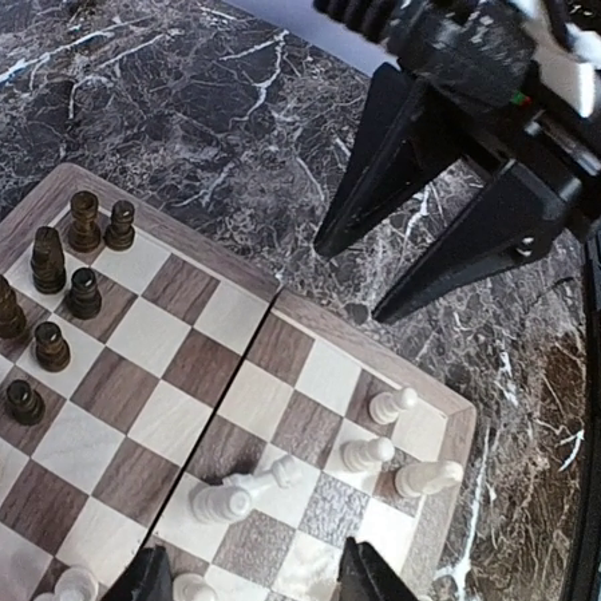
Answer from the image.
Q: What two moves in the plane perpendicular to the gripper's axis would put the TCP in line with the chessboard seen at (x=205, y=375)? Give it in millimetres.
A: It's 22 mm left and 21 mm down in the gripper's frame.
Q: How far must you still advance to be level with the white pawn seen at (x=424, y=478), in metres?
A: Approx. 0.089 m.
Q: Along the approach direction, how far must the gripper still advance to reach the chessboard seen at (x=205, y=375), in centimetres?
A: Roughly 12.1 cm.
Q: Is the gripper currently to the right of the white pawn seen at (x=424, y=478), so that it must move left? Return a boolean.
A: false
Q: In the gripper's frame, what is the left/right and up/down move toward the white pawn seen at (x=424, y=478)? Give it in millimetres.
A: The alignment correction needed for the white pawn seen at (x=424, y=478) in the gripper's own frame is 82 mm right and 60 mm down.
